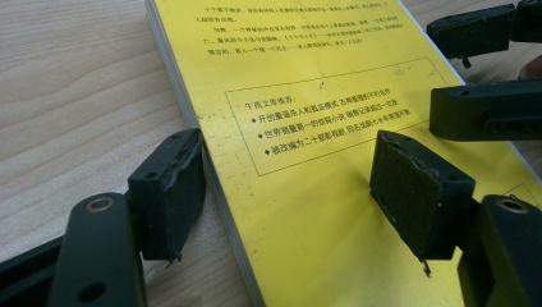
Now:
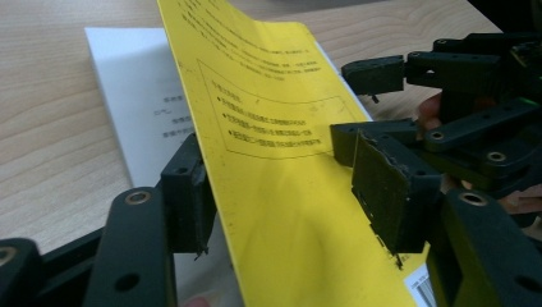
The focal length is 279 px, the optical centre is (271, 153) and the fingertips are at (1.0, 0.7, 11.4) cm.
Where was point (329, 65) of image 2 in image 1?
[412, 21]
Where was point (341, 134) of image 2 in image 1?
[449, 99]
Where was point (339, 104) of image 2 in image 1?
[433, 65]
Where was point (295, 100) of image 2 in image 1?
[376, 64]
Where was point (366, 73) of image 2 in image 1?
[459, 31]
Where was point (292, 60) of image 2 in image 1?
[370, 16]
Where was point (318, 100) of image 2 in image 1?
[406, 61]
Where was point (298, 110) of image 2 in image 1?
[380, 77]
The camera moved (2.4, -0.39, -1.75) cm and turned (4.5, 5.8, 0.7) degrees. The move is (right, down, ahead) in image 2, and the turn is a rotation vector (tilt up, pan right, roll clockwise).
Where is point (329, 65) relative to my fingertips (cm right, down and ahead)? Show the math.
In image 1: (412, 21)
Lens distortion: small
Corrected for the turn = (412, 21) rotated by (-4.5, -5.8, -0.7) degrees = (373, 50)
Disparity in x = 373 - 329 = 44 px
Pixels from centre = 373 - 271 = 102 px
Depth = (focal length * move right - pixels from centre * move ahead) / disparity = (279 * 2.4 - 102 * (-1.75)) / 44 = (669.6 - (-178.5)) / 44 = 848.1 / 44 = 19.3 cm
Right of the camera = (x - centre x) * depth / focal length = (329 - 271) * 19.3 / 279 = 4.0 cm
Down from the camera = (y - centre y) * depth / focal length = (65 - 153) * 19.3 / 279 = -6.1 cm
Offset = (right, down, depth) - fingertips = (4.0, -6.1, 19.3) - (1.0, 0.7, 11.4) = (3.0, -6.8, 7.9) cm
Is that point where the fingertips would close? no
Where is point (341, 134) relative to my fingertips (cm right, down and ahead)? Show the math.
In image 1: (449, 99)
Lens distortion: small
Corrected for the turn = (449, 99) rotated by (-4.5, -5.8, -0.7) degrees = (409, 122)
Disparity in x = 409 - 341 = 68 px
Pixels from centre = 409 - 271 = 138 px
Depth = (focal length * move right - pixels from centre * move ahead) / disparity = (279 * 2.4 - 138 * (-1.75)) / 68 = (669.6 - (-241.5)) / 68 = 911.1 / 68 = 13.4 cm
Right of the camera = (x - centre x) * depth / focal length = (341 - 271) * 13.4 / 279 = 3.4 cm
Down from the camera = (y - centre y) * depth / focal length = (134 - 153) * 13.4 / 279 = -0.9 cm
Offset = (right, down, depth) - fingertips = (3.4, -0.9, 13.4) - (1.0, 0.7, 11.4) = (2.4, -1.6, 2.0) cm
Is that point where the fingertips would close? no
